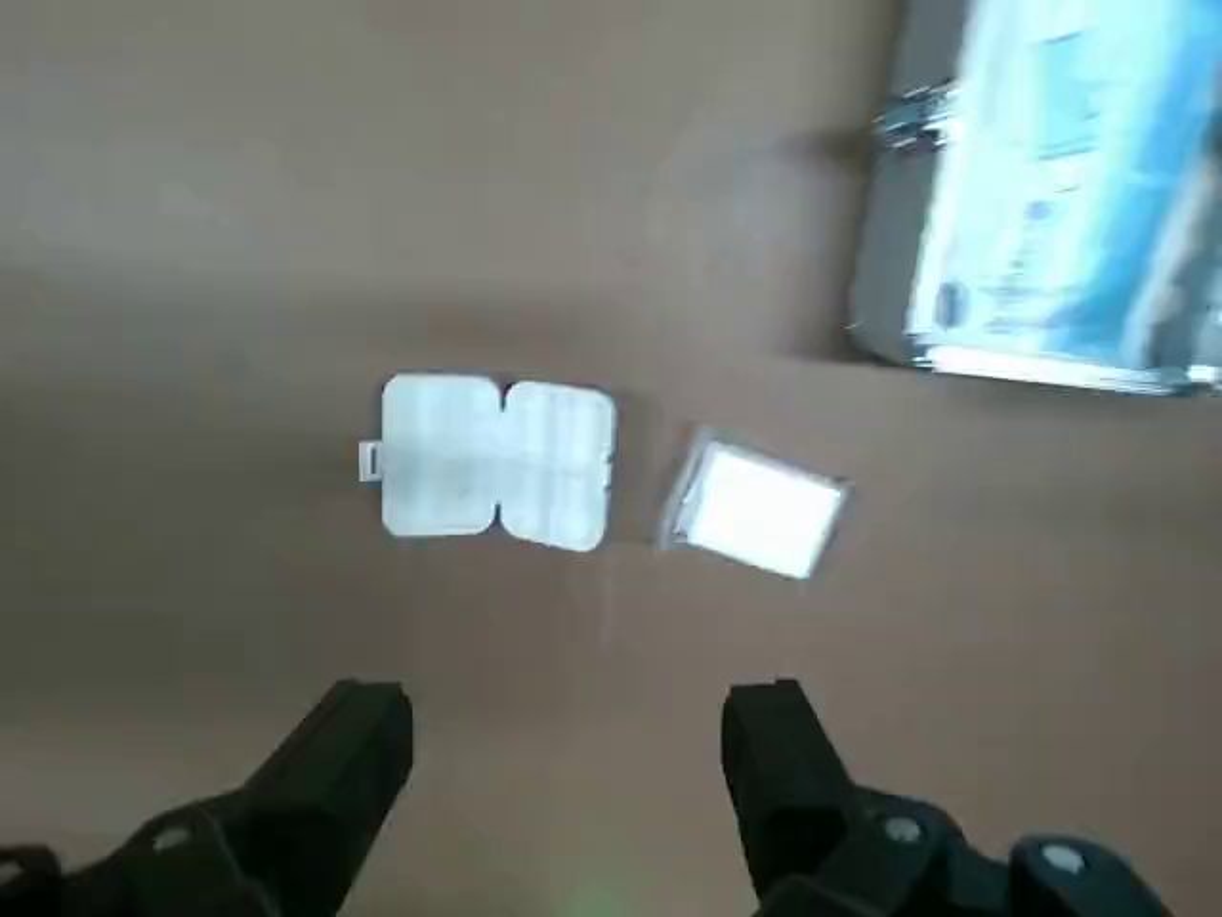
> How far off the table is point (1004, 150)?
9cm
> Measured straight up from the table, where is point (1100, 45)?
10cm
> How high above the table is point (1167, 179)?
9cm
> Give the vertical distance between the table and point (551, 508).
2cm
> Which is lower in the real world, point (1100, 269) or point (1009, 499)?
point (1009, 499)
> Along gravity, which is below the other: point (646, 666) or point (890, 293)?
point (646, 666)
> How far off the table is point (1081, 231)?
9cm
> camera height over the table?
51cm
